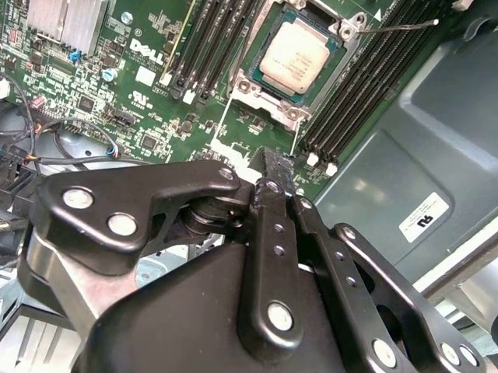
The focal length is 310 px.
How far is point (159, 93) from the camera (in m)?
0.251
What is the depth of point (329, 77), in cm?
24.4
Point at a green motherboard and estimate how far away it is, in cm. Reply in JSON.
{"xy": [151, 70], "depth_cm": 24.1}
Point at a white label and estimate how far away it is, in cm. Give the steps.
Pixel: (433, 207)
Opposite edges: (405, 236), (442, 199)
Span in pixels = √((442 − 405)² + (236 − 199)²) = 52 px
True span ≈ 3.0 cm
Depth = focal length × true span ÷ span in pixels = 310 × 3.0 ÷ 52 = 17.9 cm
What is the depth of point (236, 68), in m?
0.236
